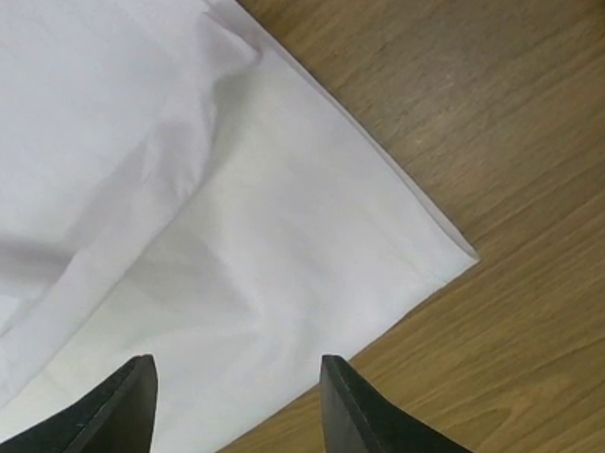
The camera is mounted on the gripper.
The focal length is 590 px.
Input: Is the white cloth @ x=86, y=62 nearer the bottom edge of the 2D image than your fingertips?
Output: No.
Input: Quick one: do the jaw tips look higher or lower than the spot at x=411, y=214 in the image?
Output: Lower.
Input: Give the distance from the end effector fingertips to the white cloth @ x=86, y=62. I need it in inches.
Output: Roughly 4.8 inches.
